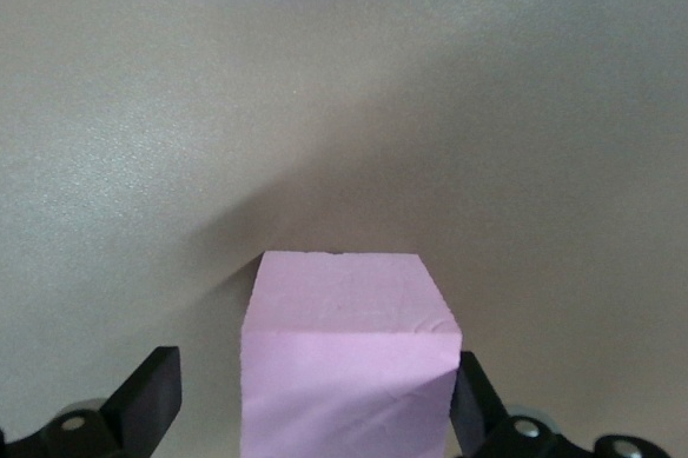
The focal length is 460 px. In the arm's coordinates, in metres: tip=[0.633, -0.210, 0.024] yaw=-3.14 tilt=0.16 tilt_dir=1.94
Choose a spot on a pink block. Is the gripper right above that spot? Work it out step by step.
Pink block: at (352, 334)
Where the gripper would land: (315, 374)
Gap right in the image: about 0.011 m
Gap up in the image: about 0.034 m
Image right, in the arm's axes = (cos(yaw), sin(yaw)) = (cos(-3.14), sin(-3.14)) = (-1.000, -0.002)
Image up, in the arm's axes = (-sin(yaw), cos(yaw)) = (0.002, -1.000)
Move = gap right * image right + gap up * image up = 0.011 * (-1.000, -0.002) + 0.034 * (0.002, -1.000) = (-0.011, -0.034) m
Target = tip + move = (0.633, -0.210) + (-0.011, -0.034) = (0.622, -0.244) m
Distance to move = sqrt((-0.011)^2 + (-0.034)^2) = 0.036 m
Lined up (within 0.02 m)? 0.036 >= 0.02, so no
